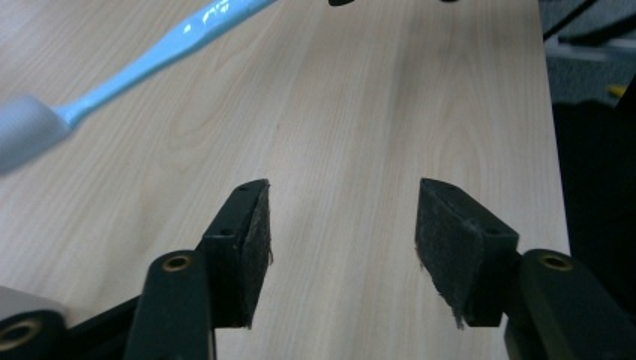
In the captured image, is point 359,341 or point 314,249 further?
point 314,249

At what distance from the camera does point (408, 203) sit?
200 millimetres

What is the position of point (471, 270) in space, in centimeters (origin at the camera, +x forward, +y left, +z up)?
(7.0, -3.4, -2.0)

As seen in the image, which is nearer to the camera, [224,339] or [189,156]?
[224,339]

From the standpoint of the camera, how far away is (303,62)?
0.884 ft

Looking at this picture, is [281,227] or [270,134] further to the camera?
[270,134]

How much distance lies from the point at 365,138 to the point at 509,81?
0.125m

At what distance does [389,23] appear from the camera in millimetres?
290

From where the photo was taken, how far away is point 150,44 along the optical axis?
29.3cm

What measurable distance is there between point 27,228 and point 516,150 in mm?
321

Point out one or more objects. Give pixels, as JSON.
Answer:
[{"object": "toothbrush", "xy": [150, 56]}]

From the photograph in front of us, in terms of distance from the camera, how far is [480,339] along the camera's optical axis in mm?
160

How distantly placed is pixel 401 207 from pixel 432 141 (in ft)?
0.185

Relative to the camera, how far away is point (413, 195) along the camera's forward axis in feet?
0.664

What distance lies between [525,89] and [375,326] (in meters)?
0.207

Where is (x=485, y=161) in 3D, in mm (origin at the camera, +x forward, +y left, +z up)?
(212, -111, 12)

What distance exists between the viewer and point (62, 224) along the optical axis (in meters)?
0.204

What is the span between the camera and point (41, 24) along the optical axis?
31.8 cm
